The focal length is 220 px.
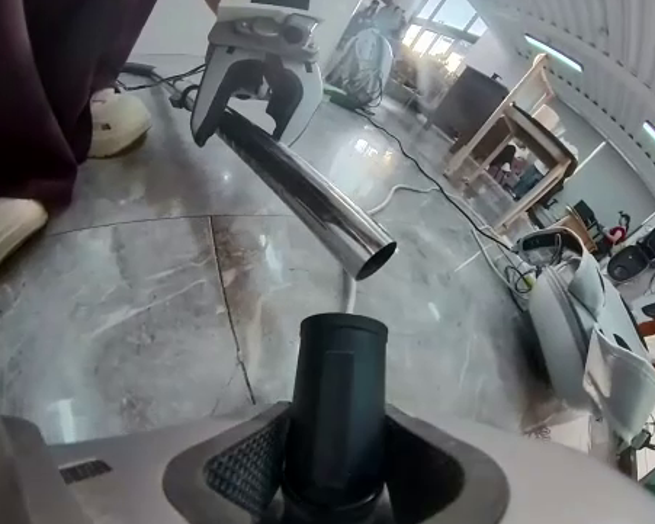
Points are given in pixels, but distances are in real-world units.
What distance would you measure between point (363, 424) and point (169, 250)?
21.2cm

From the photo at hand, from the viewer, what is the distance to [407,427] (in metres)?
0.07

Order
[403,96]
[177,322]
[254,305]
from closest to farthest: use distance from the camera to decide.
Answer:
[177,322] → [254,305] → [403,96]

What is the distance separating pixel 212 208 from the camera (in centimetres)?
23.6

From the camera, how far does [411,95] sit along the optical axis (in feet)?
11.77

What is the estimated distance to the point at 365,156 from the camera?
0.56m

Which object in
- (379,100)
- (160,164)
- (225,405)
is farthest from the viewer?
(379,100)

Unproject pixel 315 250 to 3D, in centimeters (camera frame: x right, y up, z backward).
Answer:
(-1.4, 1.4, -25.9)

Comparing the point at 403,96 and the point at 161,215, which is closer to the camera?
the point at 161,215

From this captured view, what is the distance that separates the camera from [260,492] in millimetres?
57

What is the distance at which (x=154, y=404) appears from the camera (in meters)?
0.11

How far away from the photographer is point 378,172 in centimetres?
51.8

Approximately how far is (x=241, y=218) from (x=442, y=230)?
426mm

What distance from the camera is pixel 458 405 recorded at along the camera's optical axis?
200 millimetres

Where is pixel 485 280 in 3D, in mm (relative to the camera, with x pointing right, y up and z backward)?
(356, -33, -427)

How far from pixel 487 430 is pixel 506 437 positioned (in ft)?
0.23

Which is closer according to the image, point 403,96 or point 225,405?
point 225,405

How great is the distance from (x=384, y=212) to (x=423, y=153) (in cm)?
83.2

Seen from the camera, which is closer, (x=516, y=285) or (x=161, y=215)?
(x=161, y=215)

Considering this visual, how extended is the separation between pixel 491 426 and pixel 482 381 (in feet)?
0.21

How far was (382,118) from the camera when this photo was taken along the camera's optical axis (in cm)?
115.9

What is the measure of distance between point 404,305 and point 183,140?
41.3 cm

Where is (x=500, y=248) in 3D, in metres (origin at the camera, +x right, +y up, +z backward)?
(0.575, 0.060, -0.622)
